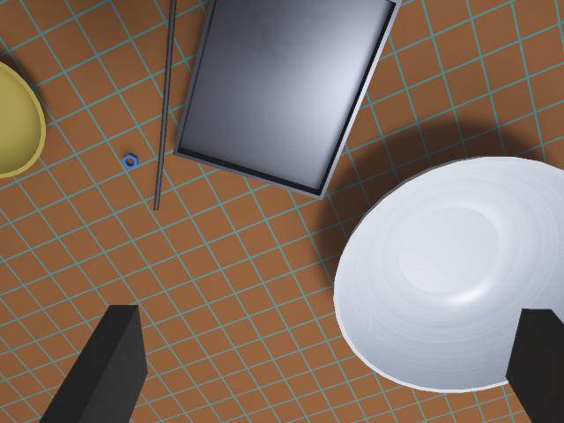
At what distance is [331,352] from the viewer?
1.370ft

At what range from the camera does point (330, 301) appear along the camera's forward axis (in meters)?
0.39

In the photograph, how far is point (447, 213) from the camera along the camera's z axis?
0.36 meters

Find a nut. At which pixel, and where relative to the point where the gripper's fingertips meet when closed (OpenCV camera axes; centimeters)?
(128, 164), offset (-12.2, -6.7, 21.6)

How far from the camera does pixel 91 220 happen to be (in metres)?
0.36

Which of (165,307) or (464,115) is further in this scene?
(165,307)

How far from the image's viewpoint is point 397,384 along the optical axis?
0.43 meters

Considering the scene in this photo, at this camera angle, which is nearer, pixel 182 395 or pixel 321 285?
pixel 321 285

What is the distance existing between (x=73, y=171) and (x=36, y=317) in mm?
143

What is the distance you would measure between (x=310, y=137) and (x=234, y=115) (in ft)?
0.18

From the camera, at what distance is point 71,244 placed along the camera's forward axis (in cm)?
37.0

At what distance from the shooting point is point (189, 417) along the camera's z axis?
1.476 ft

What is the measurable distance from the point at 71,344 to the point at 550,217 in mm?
399

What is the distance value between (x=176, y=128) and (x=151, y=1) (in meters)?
0.08

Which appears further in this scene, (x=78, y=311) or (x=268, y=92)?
(x=78, y=311)

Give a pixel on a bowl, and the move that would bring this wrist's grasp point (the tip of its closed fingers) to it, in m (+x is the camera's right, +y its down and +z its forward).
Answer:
(453, 271), offset (0.126, 0.015, 0.255)

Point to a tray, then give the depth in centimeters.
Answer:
(281, 86), 31.7 centimeters

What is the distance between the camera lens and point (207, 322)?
0.40 meters

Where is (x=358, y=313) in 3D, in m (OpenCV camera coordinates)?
(0.058, 0.078, 0.361)

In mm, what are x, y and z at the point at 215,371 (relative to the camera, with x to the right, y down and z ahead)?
(-60, 144, 426)
